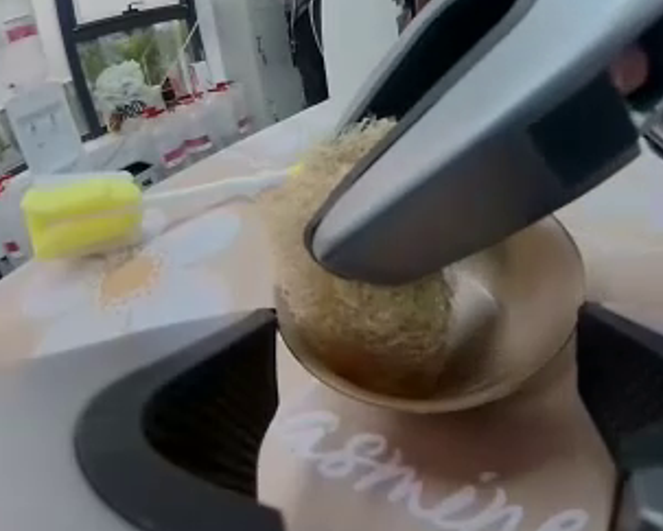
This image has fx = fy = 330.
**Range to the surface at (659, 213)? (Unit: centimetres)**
Approx. 15.1 centimeters

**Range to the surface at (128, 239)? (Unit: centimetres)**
Approx. 25.8 centimeters

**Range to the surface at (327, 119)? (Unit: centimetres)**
Approx. 38.7 centimeters

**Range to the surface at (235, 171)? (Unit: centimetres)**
Approx. 32.6 centimeters

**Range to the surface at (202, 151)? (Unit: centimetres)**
Approx. 224.8 centimeters

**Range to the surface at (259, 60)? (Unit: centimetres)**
Approx. 196.3 centimeters

